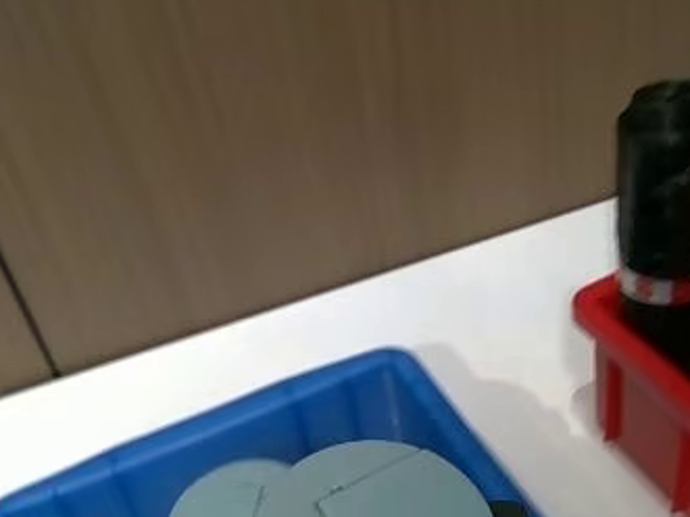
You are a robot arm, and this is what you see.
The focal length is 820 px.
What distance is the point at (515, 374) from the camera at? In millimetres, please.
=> Estimated at 424 millimetres.
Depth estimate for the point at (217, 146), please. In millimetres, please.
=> Maybe 445 millimetres.
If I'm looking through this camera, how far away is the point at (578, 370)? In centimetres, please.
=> That's 41.9 centimetres.
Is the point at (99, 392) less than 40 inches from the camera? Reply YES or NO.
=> YES.
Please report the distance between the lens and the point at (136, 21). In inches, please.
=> It's roughly 15.9 inches from the lens.
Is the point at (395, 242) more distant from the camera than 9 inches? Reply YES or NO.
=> YES.
